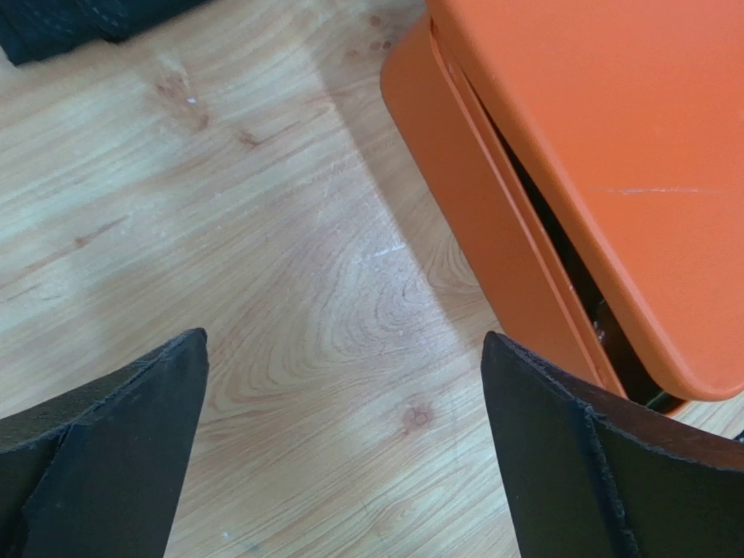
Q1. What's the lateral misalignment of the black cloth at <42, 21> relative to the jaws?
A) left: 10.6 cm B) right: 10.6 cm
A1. A

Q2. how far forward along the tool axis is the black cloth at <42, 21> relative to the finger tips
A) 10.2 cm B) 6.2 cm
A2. A

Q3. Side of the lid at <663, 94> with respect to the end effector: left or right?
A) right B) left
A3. A

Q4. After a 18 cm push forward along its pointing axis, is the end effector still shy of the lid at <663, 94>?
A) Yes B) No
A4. B

